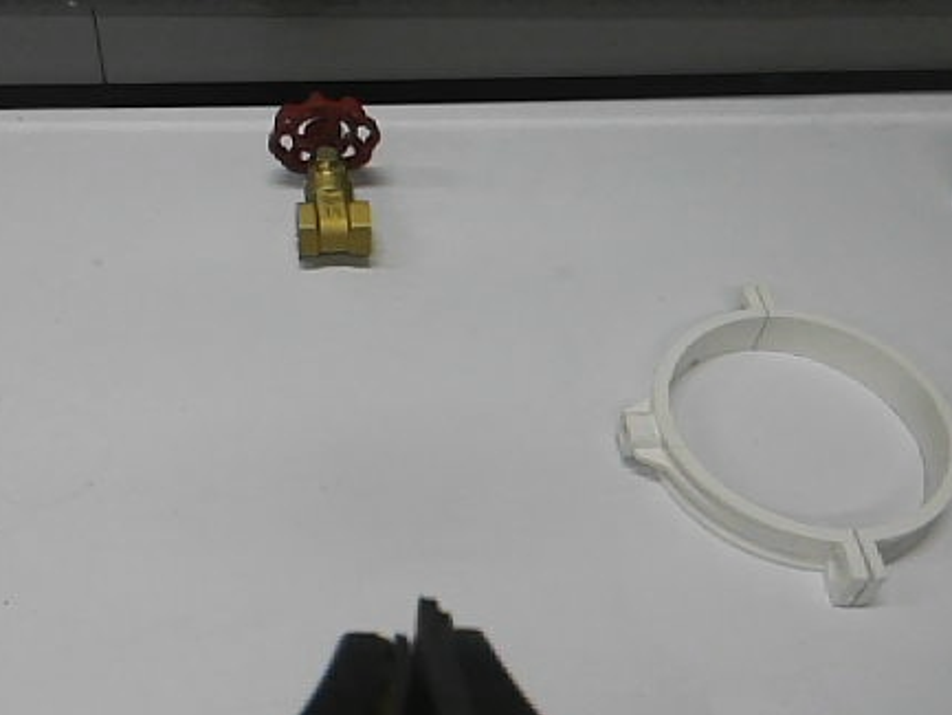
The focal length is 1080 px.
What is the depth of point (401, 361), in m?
0.461
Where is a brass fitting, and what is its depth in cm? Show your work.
Location: (335, 223)
Edges: (306, 202), (363, 202)
Apparent size = 363 - 306 = 57 px
Actual size ≈ 2.6 cm
Distance = focal length × actual size / apparent size = 1080 × 2.6 / 57 = 49.3 cm
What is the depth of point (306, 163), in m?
0.523
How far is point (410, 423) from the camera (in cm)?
44.0
